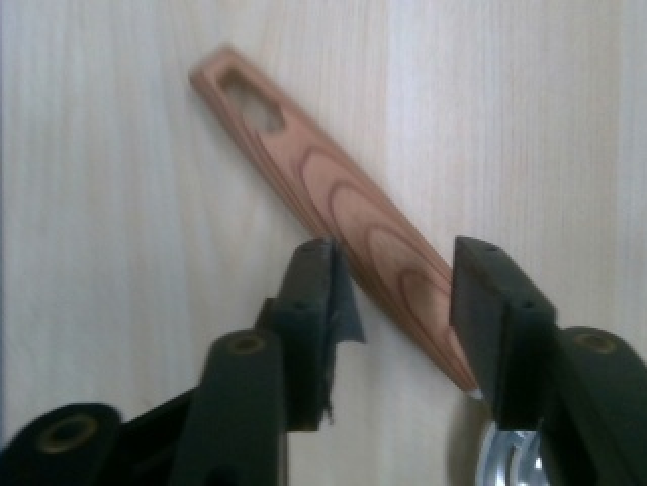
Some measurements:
Pick the farther one: the handle at x=352, y=217 or the spot at pixel x=168, y=446. Answer: handle at x=352, y=217
How far is the spot at pixel x=528, y=335 away from the spot at pixel x=134, y=383? Report lengths in meters. Leave out the unit. Answer: 0.117
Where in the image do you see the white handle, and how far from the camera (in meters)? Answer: Not in view
